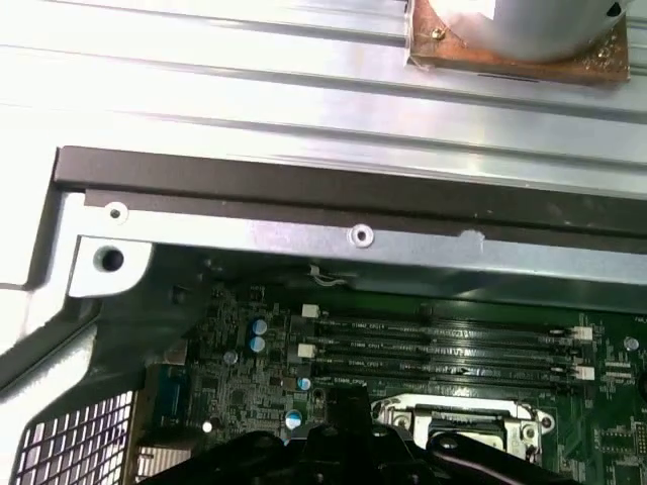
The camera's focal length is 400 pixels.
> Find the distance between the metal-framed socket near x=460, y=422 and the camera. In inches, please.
Approximately 8.4 in.
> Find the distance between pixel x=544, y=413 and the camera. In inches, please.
Approximately 8.6 in.
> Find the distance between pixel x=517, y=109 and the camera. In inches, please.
Approximately 11.0 in.
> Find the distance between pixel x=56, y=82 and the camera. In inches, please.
Approximately 10.6 in.
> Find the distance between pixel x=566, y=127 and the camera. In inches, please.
Approximately 11.0 in.
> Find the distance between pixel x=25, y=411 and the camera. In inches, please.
Approximately 3.4 in.
